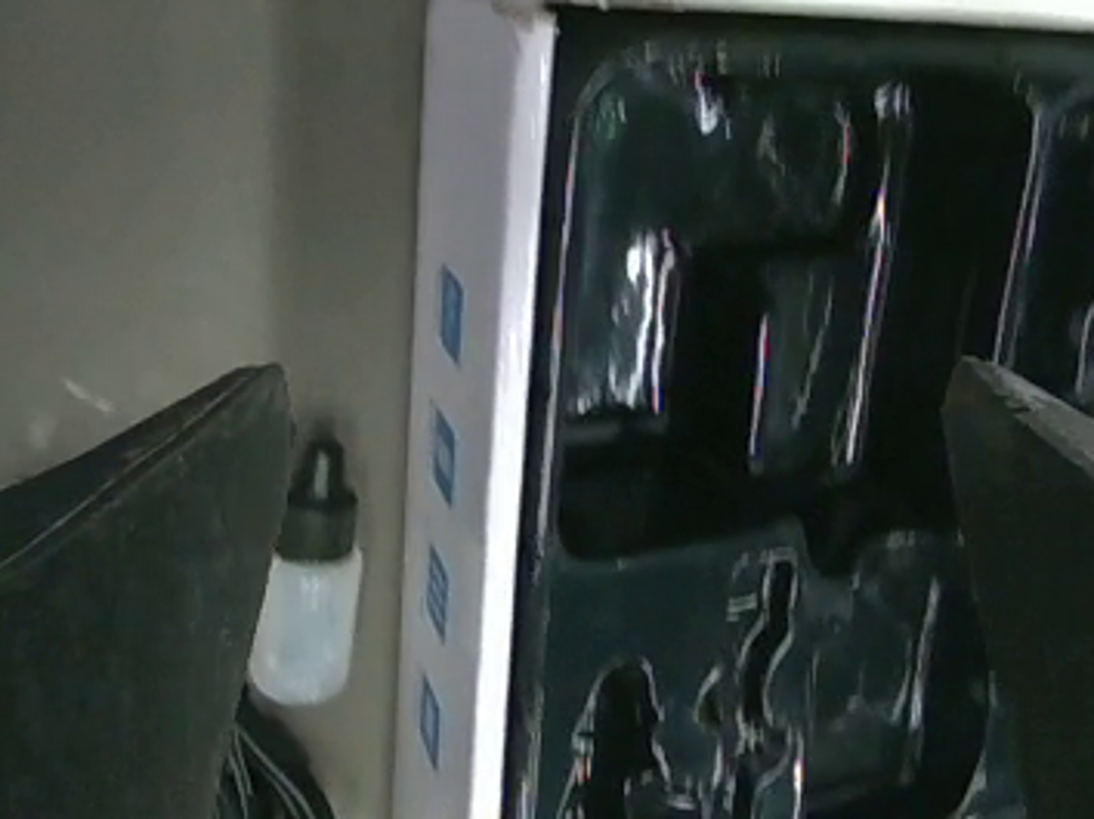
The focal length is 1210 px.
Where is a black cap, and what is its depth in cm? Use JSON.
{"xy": [319, 523], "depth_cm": 24.3}
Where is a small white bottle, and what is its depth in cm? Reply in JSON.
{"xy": [304, 638], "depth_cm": 24.7}
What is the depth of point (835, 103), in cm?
27.3
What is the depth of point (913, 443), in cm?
27.9
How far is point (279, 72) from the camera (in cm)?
23.2
